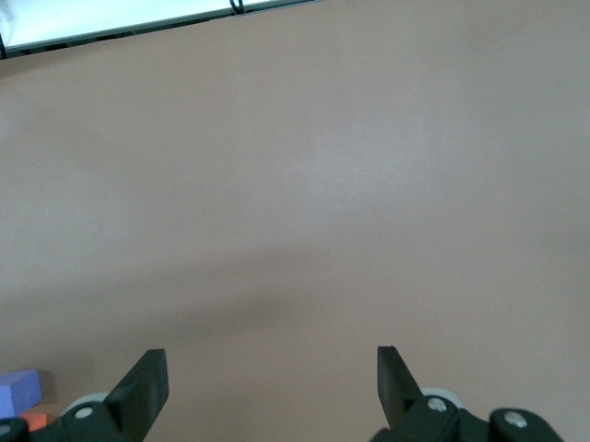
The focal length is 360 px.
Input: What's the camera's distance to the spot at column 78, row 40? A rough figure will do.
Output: I'd estimate 61 cm.
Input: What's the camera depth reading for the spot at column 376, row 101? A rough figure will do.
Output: That's 60 cm.
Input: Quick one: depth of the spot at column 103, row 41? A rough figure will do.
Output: The spot at column 103, row 41 sits about 61 cm away.
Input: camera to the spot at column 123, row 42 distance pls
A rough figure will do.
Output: Approximately 61 cm.
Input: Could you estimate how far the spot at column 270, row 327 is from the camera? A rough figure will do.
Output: 64 cm.
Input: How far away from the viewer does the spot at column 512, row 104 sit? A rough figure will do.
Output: The camera is 60 cm from the spot at column 512, row 104.
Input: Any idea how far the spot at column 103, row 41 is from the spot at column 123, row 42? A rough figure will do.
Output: The distance is about 3 cm.
